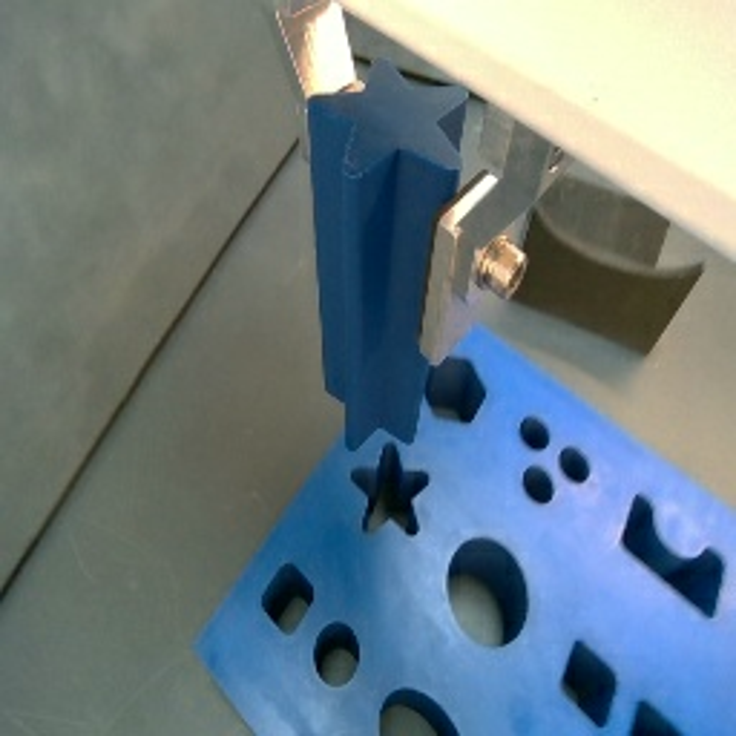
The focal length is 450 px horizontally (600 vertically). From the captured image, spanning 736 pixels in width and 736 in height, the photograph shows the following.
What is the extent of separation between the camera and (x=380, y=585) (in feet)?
0.78

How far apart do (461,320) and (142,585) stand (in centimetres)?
25.5

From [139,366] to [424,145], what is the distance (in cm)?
30.6

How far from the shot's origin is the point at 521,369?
0.991 feet

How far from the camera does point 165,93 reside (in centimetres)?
38.4

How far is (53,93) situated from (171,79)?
96mm

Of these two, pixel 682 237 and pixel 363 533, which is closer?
pixel 363 533

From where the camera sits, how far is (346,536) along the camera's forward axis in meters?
0.25

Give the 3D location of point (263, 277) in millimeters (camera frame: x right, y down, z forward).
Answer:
(-87, -63, 406)

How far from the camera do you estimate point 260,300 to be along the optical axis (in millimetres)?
393

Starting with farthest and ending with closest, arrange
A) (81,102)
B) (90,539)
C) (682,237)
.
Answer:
(682,237)
(81,102)
(90,539)

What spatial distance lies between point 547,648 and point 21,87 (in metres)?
0.42

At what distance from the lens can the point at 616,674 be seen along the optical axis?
220mm

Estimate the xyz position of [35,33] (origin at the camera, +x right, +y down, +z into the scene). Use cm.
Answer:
(-23.1, -18.2, 32.0)

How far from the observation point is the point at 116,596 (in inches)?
11.09

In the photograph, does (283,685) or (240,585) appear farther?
(240,585)

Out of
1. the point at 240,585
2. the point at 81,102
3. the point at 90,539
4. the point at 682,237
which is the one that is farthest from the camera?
the point at 682,237

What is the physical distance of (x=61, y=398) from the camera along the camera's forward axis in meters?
0.31

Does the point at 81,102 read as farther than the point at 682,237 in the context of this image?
No

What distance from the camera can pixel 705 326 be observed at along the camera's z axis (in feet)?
1.27

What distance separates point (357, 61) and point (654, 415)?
1.499 ft

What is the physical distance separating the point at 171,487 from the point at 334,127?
0.26m

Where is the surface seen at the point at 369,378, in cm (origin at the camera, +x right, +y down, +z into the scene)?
(0.4, 0.2, 16.0)
